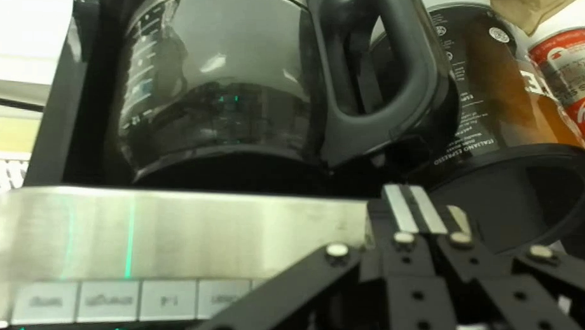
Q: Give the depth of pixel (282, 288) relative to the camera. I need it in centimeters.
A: 10.5
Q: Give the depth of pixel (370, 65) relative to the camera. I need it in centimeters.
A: 31.7
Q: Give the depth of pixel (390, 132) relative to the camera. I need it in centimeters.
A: 20.1
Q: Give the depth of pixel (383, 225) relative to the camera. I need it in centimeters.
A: 14.4
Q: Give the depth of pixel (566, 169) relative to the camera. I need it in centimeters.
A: 32.3
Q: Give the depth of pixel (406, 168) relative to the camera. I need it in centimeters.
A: 21.6
